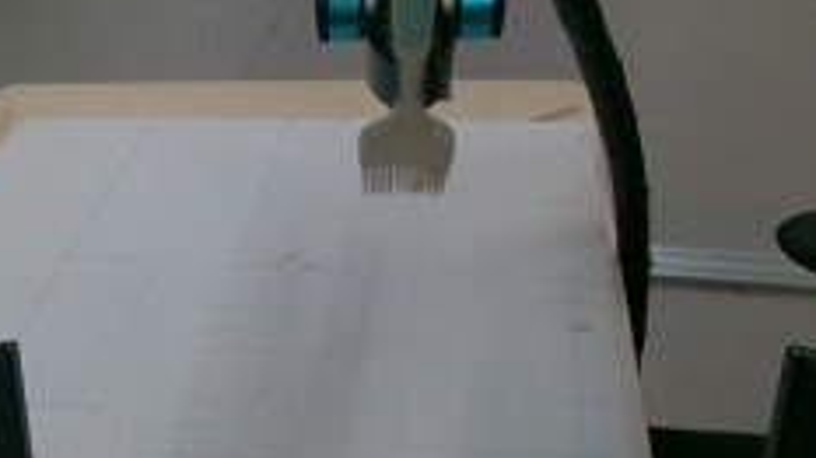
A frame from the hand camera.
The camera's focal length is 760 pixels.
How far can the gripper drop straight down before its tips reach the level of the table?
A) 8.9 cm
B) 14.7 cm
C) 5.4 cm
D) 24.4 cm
D
